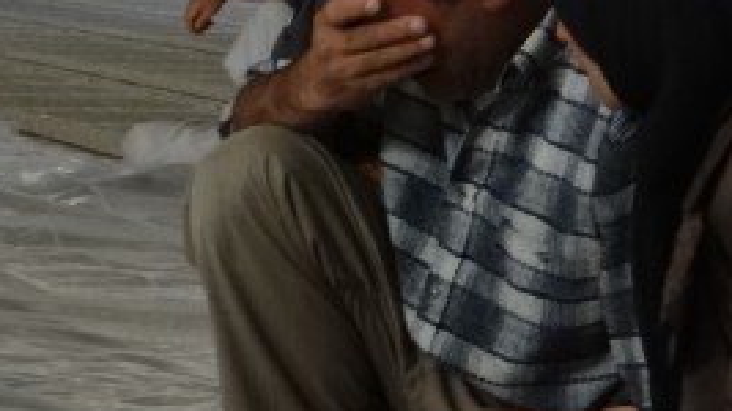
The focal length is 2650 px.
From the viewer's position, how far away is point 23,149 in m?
7.73

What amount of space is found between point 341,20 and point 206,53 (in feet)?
34.4

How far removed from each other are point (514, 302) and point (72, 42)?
10.7m

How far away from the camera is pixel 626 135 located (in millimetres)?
2799

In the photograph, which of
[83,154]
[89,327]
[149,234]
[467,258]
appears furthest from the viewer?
[83,154]

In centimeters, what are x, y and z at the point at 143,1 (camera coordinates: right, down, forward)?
(-156, -143, 1860)

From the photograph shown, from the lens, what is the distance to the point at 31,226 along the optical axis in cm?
652

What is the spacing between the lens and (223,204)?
10.4 feet

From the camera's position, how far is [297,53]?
3.47m

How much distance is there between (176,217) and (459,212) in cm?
374

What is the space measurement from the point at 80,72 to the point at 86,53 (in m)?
1.39

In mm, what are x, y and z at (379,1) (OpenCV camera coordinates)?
(15, -228, 2990)

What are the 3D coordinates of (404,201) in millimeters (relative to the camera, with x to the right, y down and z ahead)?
(46, -5, 3207)

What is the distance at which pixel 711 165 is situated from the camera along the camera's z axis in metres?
2.58

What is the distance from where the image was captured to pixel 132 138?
7743mm

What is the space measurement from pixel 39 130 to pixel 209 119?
78 cm

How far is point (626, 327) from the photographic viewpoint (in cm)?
287

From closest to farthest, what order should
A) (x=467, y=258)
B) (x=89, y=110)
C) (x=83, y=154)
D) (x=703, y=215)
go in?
(x=703, y=215) < (x=467, y=258) < (x=83, y=154) < (x=89, y=110)

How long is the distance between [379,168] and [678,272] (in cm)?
73

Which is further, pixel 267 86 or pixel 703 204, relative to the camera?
pixel 267 86

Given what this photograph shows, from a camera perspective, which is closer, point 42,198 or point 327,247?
point 327,247

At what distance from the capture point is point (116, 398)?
4.49m

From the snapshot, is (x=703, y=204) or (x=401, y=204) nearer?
(x=703, y=204)
